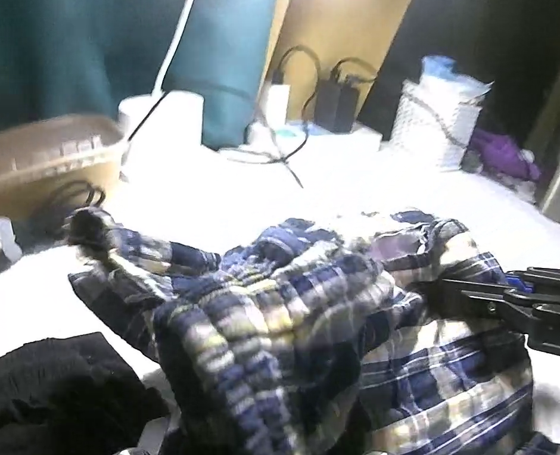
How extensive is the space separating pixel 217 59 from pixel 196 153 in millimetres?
98

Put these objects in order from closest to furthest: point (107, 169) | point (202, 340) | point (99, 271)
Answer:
point (202, 340), point (99, 271), point (107, 169)

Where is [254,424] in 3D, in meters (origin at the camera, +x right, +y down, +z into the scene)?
(-0.005, 0.040, 0.066)

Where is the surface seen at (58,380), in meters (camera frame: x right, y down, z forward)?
(-0.097, 0.063, 0.127)

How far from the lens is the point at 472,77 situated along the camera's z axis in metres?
0.457

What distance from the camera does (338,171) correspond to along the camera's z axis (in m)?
0.443

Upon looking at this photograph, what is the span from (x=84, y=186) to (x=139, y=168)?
82 mm

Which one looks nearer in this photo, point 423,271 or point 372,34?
point 423,271

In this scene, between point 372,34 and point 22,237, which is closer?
point 22,237

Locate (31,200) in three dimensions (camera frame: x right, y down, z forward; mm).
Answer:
(-173, -27, 215)

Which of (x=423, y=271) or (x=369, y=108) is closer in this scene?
(x=423, y=271)

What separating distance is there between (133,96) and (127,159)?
0.068 m

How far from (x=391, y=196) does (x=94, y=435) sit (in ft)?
1.250

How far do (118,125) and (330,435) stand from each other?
320 millimetres

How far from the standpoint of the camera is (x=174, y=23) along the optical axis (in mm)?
298

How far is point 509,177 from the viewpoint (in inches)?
22.25

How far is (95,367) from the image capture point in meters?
0.146

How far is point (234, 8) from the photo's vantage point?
0.289 meters

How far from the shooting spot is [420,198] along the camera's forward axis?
1.407ft

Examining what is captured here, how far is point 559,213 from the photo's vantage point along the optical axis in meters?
0.500

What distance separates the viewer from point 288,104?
0.439m

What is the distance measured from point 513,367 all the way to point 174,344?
17.3cm

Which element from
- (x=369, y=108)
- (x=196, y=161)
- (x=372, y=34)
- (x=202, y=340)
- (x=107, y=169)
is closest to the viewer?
(x=202, y=340)
